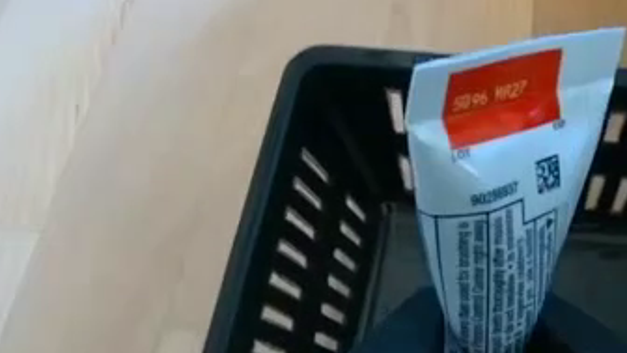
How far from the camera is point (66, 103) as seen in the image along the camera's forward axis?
0.215 metres

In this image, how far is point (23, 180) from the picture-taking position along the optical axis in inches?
8.10

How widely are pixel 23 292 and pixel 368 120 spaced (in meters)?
0.117

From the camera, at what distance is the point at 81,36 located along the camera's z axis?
227 mm

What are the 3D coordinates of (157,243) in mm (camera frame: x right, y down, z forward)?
(-44, 20, 184)

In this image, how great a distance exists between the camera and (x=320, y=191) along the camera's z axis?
0.135 metres

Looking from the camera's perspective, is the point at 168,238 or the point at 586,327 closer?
the point at 586,327

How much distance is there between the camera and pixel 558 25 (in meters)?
0.181

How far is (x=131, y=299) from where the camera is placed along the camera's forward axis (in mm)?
178

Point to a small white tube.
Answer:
[497, 221]

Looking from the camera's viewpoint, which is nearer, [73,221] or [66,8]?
[73,221]

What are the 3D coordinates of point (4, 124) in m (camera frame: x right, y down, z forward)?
(-0.098, -0.016, 0.217)

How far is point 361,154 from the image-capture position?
0.472ft

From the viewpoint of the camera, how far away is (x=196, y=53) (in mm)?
211

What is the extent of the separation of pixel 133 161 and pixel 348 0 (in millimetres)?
86

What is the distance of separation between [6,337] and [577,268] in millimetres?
158

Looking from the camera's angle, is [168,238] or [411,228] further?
[168,238]

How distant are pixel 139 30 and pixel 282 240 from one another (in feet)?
0.415
